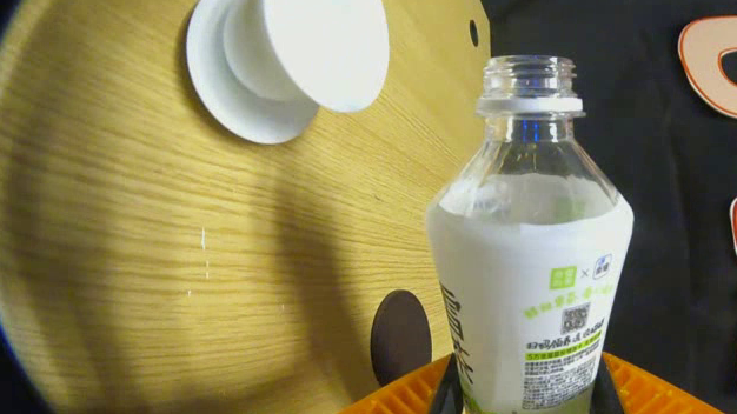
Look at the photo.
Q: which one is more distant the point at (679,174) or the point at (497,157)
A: point at (679,174)
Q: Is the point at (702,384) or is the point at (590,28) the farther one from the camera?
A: point at (590,28)
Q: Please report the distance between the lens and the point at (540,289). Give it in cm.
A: 7.6
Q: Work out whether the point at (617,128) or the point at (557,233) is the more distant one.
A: point at (617,128)
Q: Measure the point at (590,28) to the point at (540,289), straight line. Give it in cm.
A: 64.0
